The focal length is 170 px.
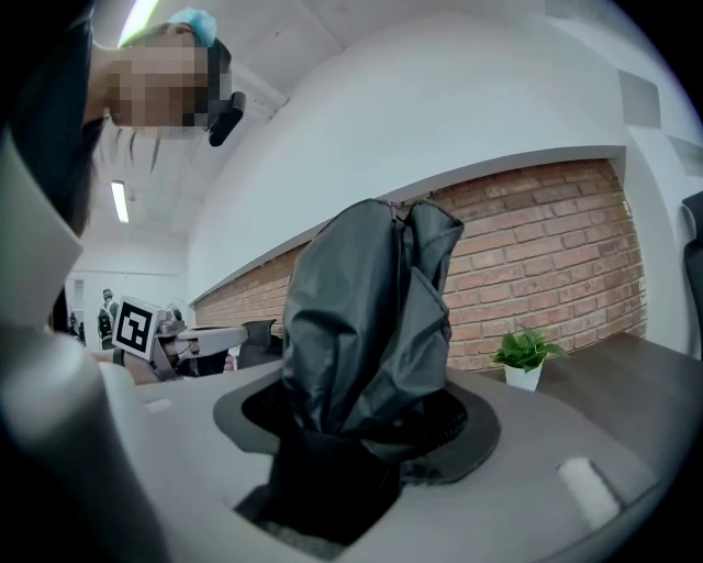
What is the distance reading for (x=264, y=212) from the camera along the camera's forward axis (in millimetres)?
916

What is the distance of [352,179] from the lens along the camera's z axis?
1.923 ft

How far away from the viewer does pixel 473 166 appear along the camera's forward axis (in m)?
0.382

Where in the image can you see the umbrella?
(368, 320)

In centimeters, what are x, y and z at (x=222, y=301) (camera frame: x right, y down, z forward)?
(-153.7, 27.7, 163.5)

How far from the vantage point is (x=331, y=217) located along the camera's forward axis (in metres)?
0.632

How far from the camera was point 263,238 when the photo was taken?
2.958 ft

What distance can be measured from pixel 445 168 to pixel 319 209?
50.0 centimetres

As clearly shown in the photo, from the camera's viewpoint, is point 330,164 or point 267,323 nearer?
point 330,164

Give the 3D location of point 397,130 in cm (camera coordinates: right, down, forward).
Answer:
(16.5, -55.7, 48.8)

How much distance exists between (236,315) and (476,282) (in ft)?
6.020

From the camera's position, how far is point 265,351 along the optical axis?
2.866 feet

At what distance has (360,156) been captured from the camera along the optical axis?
0.567 m

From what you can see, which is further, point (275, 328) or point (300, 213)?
point (275, 328)

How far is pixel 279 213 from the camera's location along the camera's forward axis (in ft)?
2.696

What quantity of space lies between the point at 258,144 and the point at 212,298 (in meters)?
2.013

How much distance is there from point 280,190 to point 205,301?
252.6cm

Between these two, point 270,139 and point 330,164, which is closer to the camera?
point 330,164
